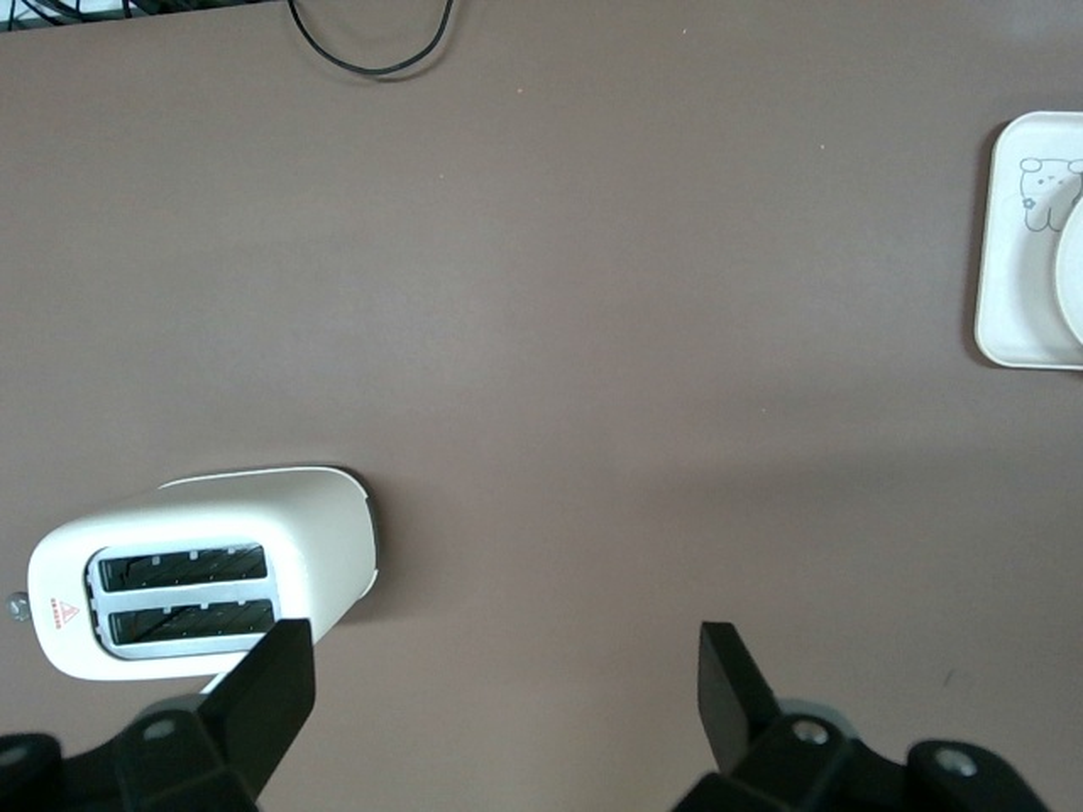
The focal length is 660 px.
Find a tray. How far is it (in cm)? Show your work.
Position in the image: (1016, 254)
Edges: (1028, 114), (1028, 367)
Size in pixels = 367 - 114 = 253 px
Actual size ≈ 22.4 cm
Depth = focal length * actual size / size in pixels = 660 * 22.4 / 253 = 58.4 cm
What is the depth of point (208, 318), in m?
0.62
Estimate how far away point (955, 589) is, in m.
0.61
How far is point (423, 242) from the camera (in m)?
0.61
